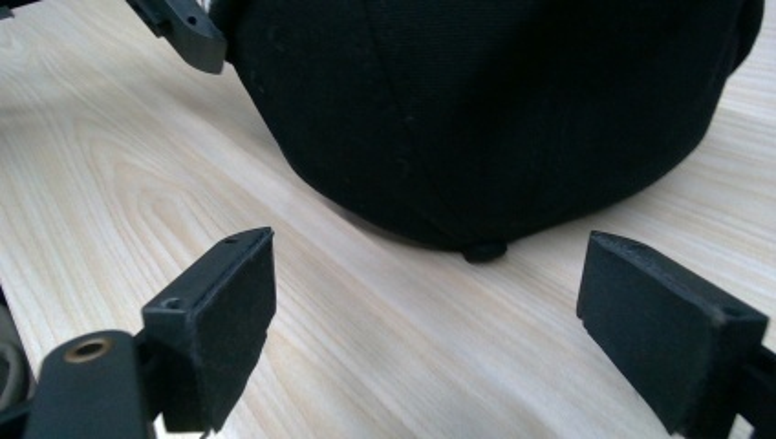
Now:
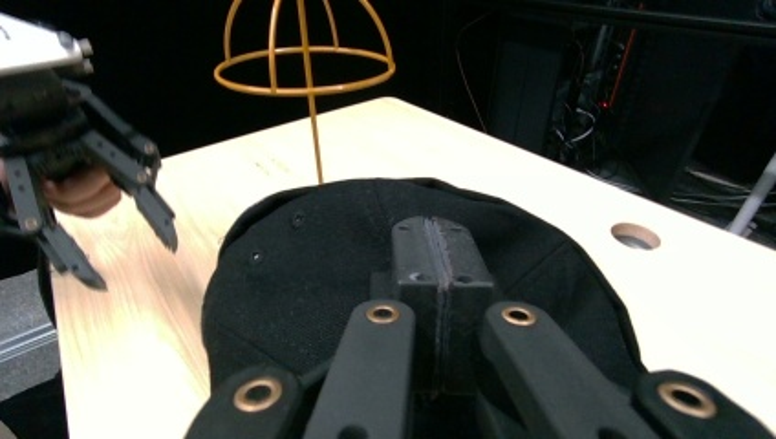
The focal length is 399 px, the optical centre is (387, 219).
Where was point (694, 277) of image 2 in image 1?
out of view
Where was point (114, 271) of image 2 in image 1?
[11, 84]
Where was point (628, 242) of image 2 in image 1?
out of view
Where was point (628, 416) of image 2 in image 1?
on the gripper
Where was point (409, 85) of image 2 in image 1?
out of view
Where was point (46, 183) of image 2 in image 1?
out of view
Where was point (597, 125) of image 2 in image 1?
out of view
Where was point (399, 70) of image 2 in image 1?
out of view
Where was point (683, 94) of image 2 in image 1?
out of view
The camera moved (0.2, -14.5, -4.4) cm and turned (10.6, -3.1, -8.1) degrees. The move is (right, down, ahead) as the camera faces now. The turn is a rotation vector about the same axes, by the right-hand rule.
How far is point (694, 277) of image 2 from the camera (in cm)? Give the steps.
Same point in image 1: out of view, so can't triangulate
Estimated depth ≈ 37.3 cm
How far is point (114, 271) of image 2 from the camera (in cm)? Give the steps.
Same point in image 1: (11, 84)
Lens distortion: small
With the camera's turn undone = (11, 84) rotated by (-10.6, 3.1, 8.1) degrees = (83, 122)
Parallax in y = 122 - 271 = -149 px
Pixels from centre = 122 - 219 = -97 px
Depth = (focal length * move down - pixels from centre * move ahead) / parallax = (399 * (-14.5) - (-97) * (-4.4)) / (-149) = (-5785.5 - 426.8) / (-149) = -6212.3 / (-149) = 41.7 cm
